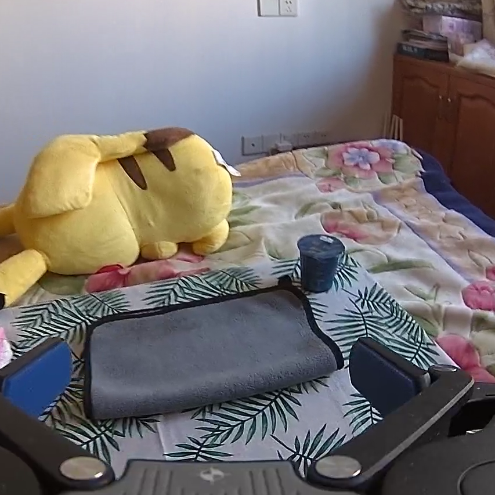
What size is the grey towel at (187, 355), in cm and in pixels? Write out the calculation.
Physical span ~ 29.0 cm
Edges: (86, 374), (322, 331)
Span in pixels = sqrt((322 - 86)**2 + (374 - 331)**2) = 240 px
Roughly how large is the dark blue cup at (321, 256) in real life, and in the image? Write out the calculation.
Physical span ~ 8.5 cm
Edges: (319, 233), (325, 291)
Span in pixels = sqrt((325 - 319)**2 + (291 - 233)**2) = 58 px
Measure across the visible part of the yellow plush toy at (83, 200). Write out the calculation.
Physical span ~ 22.7 cm
Edges: (65, 135), (102, 266)
Span in pixels = sqrt((102 - 65)**2 + (266 - 135)**2) = 136 px
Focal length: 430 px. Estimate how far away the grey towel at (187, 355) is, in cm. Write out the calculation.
Distance = focal length * physical span / span in pixels = 430 * 29.0 / 240 = 52.0 cm
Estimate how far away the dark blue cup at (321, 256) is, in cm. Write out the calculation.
Distance = focal length * physical span / span in pixels = 430 * 8.5 / 58 = 63.0 cm
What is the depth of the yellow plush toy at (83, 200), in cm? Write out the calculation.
Distance = focal length * physical span / span in pixels = 430 * 22.7 / 136 = 71.8 cm
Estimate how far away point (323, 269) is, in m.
0.59
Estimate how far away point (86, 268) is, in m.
0.69
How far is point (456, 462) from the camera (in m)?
0.06
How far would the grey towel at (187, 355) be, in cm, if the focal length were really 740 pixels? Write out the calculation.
Distance = focal length * physical span / span in pixels = 740 * 29.0 / 240 = 89.4 cm
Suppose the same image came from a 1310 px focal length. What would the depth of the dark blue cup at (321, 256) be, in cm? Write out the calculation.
Distance = focal length * physical span / span in pixels = 1310 * 8.5 / 58 = 192.0 cm
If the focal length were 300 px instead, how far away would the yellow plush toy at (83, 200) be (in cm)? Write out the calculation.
Distance = focal length * physical span / span in pixels = 300 * 22.7 / 136 = 50.1 cm
